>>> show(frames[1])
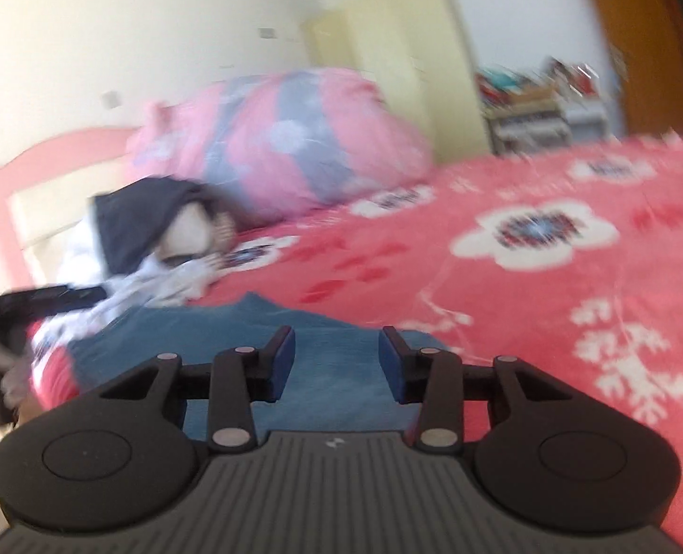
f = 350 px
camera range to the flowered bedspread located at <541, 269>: 0.337 m
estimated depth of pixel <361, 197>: 1.024 m
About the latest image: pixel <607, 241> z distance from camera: 0.339 m
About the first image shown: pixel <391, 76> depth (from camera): 2.054 m
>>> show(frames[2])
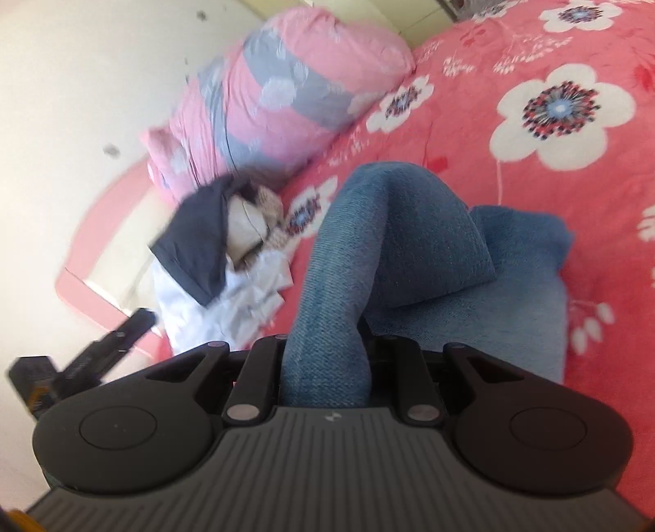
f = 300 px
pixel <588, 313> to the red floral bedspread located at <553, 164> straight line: 0.198 m
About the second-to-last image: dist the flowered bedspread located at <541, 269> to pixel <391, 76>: 2.165 m
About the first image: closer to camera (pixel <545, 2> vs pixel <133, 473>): Pixel <133, 473>
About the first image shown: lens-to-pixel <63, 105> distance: 0.952 m
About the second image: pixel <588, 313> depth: 0.174 m
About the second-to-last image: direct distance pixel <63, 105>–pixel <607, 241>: 1.681 m
